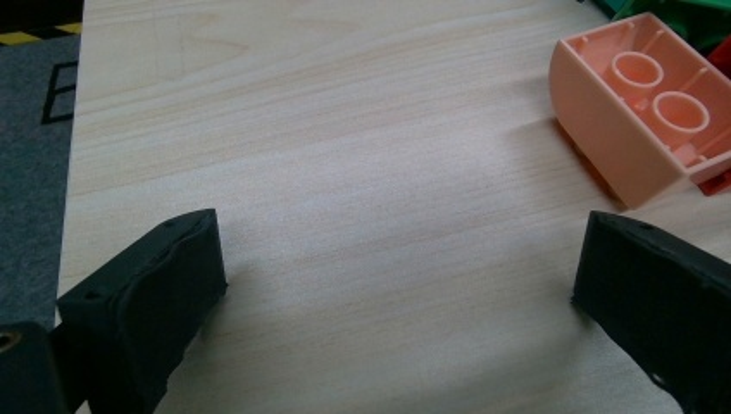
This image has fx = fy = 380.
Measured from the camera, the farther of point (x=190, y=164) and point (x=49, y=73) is point (x=49, y=73).
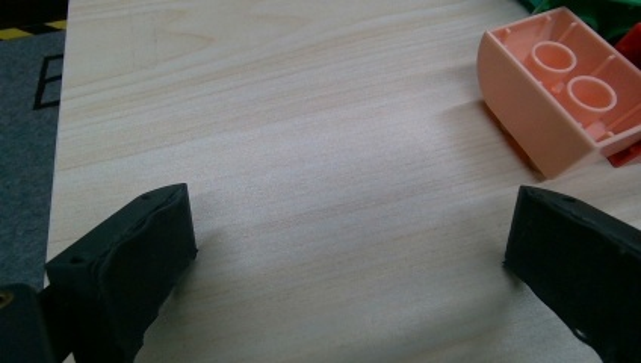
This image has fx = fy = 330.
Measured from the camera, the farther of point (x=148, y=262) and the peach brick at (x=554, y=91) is the peach brick at (x=554, y=91).
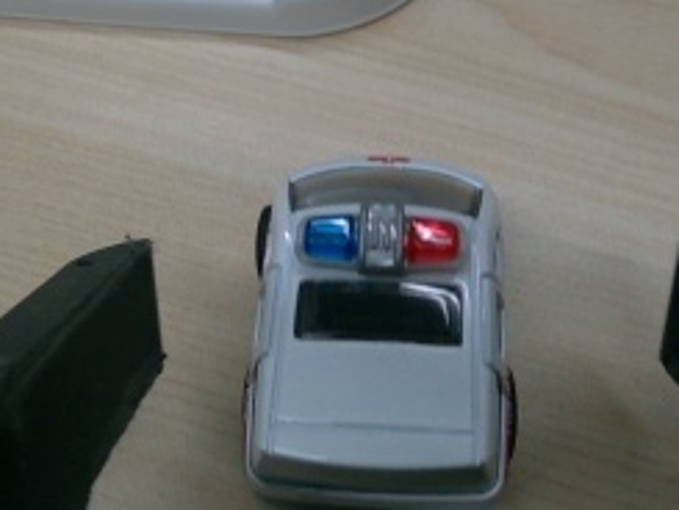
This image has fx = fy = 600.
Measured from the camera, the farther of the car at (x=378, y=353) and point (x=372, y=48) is point (x=372, y=48).
